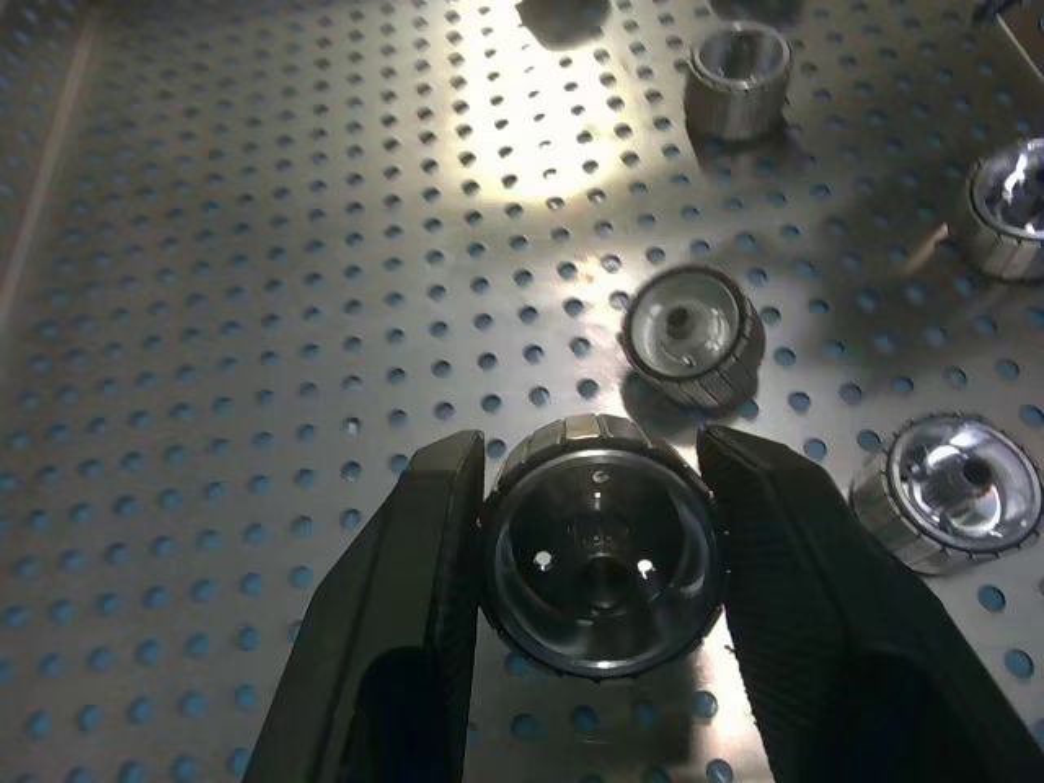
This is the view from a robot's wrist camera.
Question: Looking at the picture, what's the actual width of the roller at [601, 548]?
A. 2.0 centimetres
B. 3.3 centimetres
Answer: B

